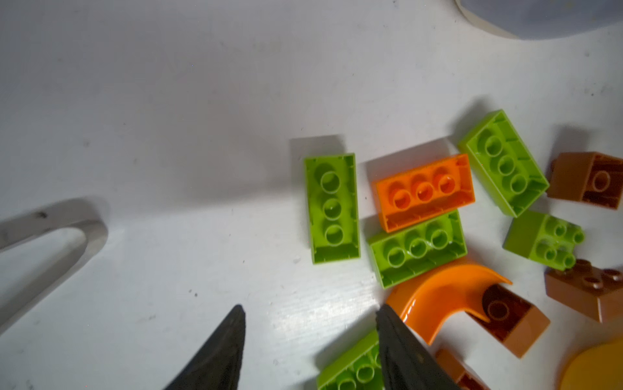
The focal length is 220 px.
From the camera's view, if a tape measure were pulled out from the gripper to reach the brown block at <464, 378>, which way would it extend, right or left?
Right.
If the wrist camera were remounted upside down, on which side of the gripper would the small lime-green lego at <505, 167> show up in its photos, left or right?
Left.
